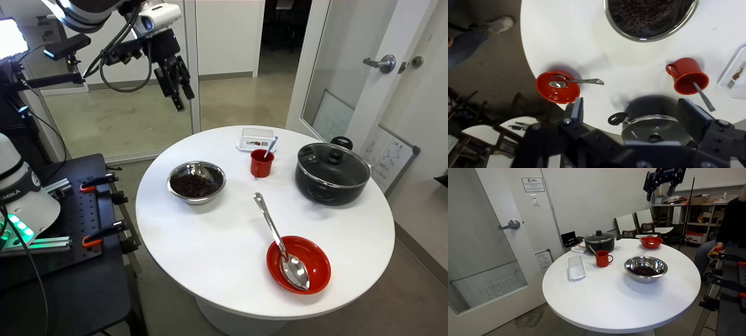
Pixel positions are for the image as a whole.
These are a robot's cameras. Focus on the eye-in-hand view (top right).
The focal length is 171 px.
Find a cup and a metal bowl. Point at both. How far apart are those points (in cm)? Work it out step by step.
Cup: pixel (688, 66), depth: about 47.6 cm
Metal bowl: pixel (643, 39), depth: about 43.9 cm
Difference in the image plane: about 14.9 cm
Depth difference = 47.6 - 43.9 = 3.7 cm
Distance = sqrt(difference in the image plane^2 + depth difference^2) = sqrt(14.9^2 + 3.7^2) = 15.4 cm
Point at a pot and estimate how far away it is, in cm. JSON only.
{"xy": [650, 107], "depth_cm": 58.7}
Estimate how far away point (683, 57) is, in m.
0.536
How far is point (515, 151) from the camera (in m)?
1.608
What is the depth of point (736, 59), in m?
0.485
